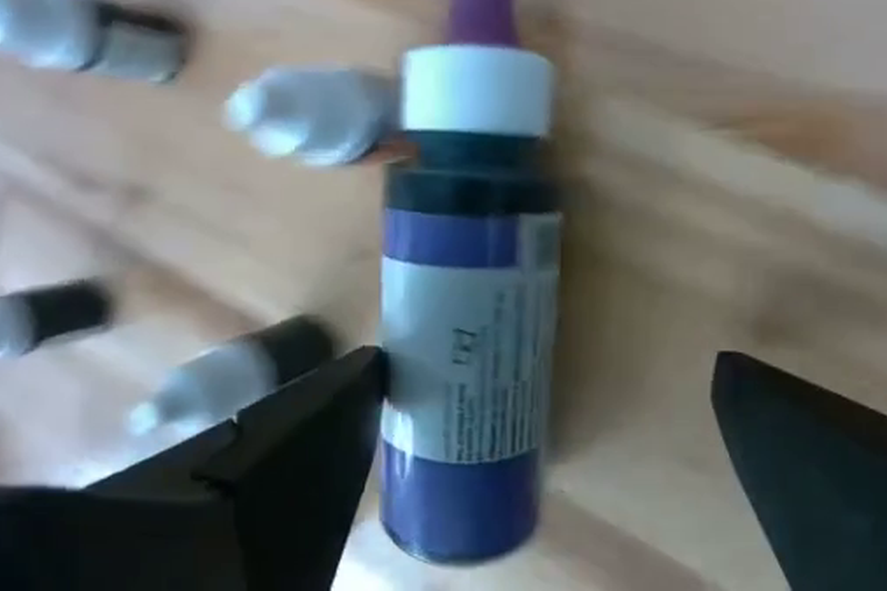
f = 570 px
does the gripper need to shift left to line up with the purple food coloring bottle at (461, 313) Yes.
